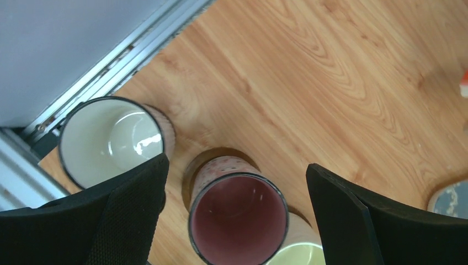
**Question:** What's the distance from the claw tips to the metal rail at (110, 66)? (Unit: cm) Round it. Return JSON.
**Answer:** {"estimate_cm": 29}

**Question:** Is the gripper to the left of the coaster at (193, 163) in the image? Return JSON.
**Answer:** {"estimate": false}

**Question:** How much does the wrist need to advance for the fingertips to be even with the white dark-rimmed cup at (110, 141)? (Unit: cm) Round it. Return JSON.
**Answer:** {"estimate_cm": 10}

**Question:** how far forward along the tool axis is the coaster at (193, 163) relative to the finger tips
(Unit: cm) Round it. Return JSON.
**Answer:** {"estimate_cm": 9}

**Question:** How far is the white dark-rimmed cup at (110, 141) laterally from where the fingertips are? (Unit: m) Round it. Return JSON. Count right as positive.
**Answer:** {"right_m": -0.16}

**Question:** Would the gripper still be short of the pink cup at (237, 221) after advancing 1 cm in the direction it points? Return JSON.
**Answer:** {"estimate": true}

